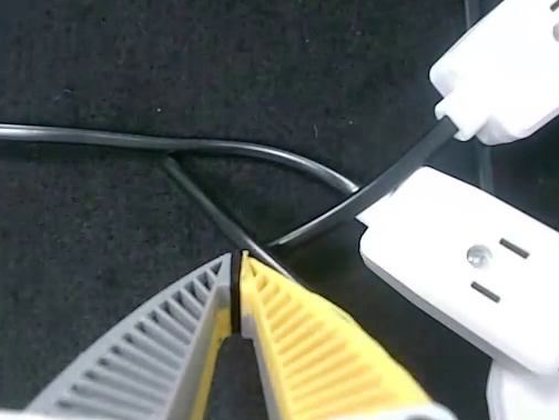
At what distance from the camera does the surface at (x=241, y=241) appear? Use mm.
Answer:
Approximately 137 millimetres.
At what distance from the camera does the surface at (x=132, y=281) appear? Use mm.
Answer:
Approximately 139 millimetres.
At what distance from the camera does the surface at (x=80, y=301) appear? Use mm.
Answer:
Approximately 139 millimetres.
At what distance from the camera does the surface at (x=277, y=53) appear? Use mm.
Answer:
Approximately 144 millimetres.
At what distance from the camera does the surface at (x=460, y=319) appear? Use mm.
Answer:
Approximately 112 millimetres.
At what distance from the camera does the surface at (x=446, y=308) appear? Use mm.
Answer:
Approximately 113 millimetres.
